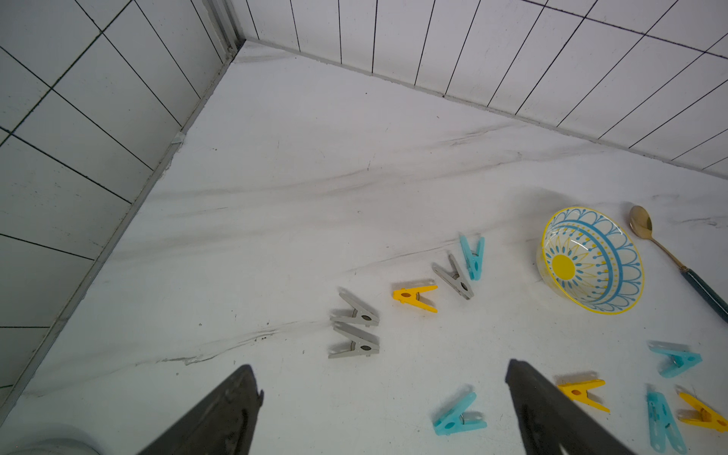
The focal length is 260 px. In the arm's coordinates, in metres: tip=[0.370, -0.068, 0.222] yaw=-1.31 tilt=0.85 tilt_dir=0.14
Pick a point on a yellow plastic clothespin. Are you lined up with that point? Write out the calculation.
Yellow plastic clothespin: pixel (580, 394)
Going straight down, the gripper lands at: (352, 347)
Gap right in the image ≈ 0.258 m
Gap up in the image ≈ -0.048 m
Image right, in the arm's axes = (cos(yaw), sin(yaw)) = (cos(-1.31), sin(-1.31)) = (0.258, -0.966)
Image up, in the arm's axes = (-sin(yaw), cos(yaw)) = (0.966, 0.258)
Move = gap right × image right + gap up × image up = 0.258 × (0.258, -0.966) + (-0.048) × (0.966, 0.258) = (0.020, -0.262) m
New position = tip + move = (0.370, -0.068) + (0.020, -0.262) = (0.390, -0.330) m
Distance to move = √(0.020² + (-0.262)²) = 0.263 m
Lined up (within 0.02 m)? 0.263 ≥ 0.02, so no
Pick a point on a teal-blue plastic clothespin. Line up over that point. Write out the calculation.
Teal-blue plastic clothespin: pixel (451, 424)
Going straight down, the gripper lands at: (352, 347)
Gap right in the image ≈ 0.106 m
Gap up in the image ≈ -0.071 m
Image right, in the arm's axes = (cos(yaw), sin(yaw)) = (cos(-1.31), sin(-1.31)) = (0.258, -0.966)
Image up, in the arm's axes = (-sin(yaw), cos(yaw)) = (0.966, 0.258)
Move = gap right × image right + gap up × image up = 0.106 × (0.258, -0.966) + (-0.071) × (0.966, 0.258) = (-0.041, -0.121) m
New position = tip + move = (0.370, -0.068) + (-0.041, -0.121) = (0.329, -0.189) m
Distance to move = √((-0.041)² + (-0.121)²) = 0.128 m
Lined up to begin with (within 0.02 m)? 0.128 ≥ 0.02, so no
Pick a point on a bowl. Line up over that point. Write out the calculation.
Bowl: pixel (587, 256)
Going straight down, the gripper lands at: (352, 347)
Gap right in the image ≈ 0.308 m
Gap up in the image ≈ 0.101 m
Image right, in the arm's axes = (cos(yaw), sin(yaw)) = (cos(-1.31), sin(-1.31)) = (0.258, -0.966)
Image up, in the arm's axes = (-sin(yaw), cos(yaw)) = (0.966, 0.258)
Move = gap right × image right + gap up × image up = 0.308 × (0.258, -0.966) + 0.101 × (0.966, 0.258) = (0.177, -0.271) m
New position = tip + move = (0.370, -0.068) + (0.177, -0.271) = (0.547, -0.339) m
Distance to move = √(0.177² + (-0.271)²) = 0.324 m
Lined up to begin with (within 0.02 m)? 0.324 ≥ 0.02, so no
